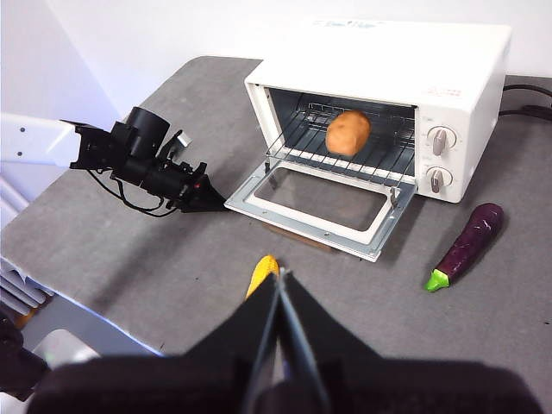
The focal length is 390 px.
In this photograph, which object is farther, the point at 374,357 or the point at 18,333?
the point at 18,333

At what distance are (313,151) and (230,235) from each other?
0.22 meters

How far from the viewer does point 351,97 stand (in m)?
0.55

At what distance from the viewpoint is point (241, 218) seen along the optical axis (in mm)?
723

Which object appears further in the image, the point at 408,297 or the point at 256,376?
the point at 408,297

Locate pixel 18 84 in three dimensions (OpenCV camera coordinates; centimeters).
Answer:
(-93.4, -42.7, 137.4)

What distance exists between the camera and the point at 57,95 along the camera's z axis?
4.879 feet

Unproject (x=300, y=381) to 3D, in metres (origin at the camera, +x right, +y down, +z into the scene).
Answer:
(0.004, 0.041, 0.091)

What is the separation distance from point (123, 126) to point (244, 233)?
0.27 meters

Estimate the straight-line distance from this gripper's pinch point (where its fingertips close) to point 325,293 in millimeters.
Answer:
468

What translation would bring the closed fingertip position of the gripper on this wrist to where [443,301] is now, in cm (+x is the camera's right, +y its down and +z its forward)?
(22.1, 10.6, 40.2)

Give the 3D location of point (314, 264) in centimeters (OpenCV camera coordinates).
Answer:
(5.0, 9.4, 62.3)

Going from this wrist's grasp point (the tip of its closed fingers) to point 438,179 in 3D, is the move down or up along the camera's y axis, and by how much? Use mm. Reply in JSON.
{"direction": "up", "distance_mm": 64}

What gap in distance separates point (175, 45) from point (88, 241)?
0.74m

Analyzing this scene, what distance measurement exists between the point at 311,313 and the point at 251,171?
718 mm

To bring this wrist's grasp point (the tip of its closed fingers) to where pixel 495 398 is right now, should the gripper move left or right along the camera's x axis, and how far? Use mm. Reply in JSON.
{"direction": "right", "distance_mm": 29}

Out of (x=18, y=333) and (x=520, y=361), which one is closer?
(x=520, y=361)

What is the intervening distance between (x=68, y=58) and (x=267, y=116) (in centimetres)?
118.6

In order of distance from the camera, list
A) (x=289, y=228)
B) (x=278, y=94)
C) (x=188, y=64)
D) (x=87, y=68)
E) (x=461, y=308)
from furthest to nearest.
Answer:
(x=87, y=68) > (x=188, y=64) > (x=278, y=94) > (x=289, y=228) > (x=461, y=308)

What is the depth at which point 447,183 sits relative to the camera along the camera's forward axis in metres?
0.58

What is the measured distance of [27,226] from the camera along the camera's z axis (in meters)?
0.85

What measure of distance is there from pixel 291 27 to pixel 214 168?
43.6cm

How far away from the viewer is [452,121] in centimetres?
49.4

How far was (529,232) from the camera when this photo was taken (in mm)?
572

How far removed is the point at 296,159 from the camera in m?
0.74

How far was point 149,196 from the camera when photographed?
2.709ft

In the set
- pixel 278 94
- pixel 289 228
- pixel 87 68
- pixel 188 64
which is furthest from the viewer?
pixel 87 68
